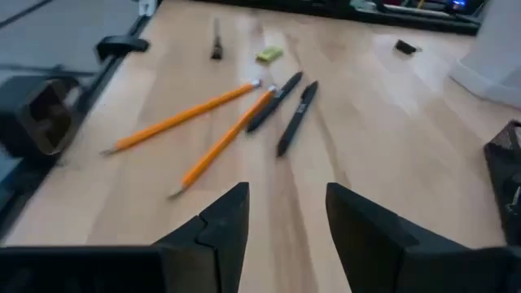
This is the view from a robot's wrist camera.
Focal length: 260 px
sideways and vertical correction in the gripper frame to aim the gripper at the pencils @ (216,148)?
Left 4.9 centimeters and down 2.4 centimeters
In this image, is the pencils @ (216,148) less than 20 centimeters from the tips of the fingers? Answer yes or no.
Yes
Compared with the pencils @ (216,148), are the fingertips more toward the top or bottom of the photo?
Bottom
